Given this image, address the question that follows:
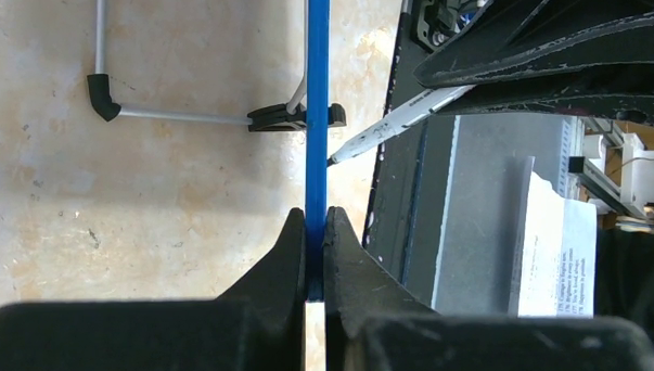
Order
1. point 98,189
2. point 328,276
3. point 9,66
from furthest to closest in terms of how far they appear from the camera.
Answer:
point 98,189, point 9,66, point 328,276

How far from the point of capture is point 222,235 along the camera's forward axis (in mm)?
313

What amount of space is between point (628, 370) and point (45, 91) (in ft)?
0.867

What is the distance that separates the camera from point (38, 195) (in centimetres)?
23.1

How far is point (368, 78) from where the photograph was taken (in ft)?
1.386

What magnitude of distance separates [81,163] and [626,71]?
0.826 feet

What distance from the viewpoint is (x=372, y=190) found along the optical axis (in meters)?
0.430

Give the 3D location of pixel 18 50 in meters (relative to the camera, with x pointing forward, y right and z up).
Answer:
(0.222, -0.151, 0.066)

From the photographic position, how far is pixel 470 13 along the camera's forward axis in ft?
1.719

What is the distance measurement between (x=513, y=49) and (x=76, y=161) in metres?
0.218

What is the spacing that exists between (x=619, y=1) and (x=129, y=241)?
0.259 m

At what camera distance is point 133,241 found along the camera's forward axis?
0.881 ft

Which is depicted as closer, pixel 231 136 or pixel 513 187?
pixel 231 136

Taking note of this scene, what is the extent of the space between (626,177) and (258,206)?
979 millimetres

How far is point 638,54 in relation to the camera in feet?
0.493

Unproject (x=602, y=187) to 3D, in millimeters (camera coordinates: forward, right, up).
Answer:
(886, 518, -3)

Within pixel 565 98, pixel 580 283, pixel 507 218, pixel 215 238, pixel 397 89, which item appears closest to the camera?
pixel 565 98

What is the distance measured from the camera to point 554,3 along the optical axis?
176mm

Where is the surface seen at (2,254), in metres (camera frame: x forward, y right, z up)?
(0.221, -0.155, -0.033)

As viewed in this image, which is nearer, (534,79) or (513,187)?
(534,79)

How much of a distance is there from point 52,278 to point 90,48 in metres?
0.122

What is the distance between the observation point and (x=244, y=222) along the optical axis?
1.067 ft
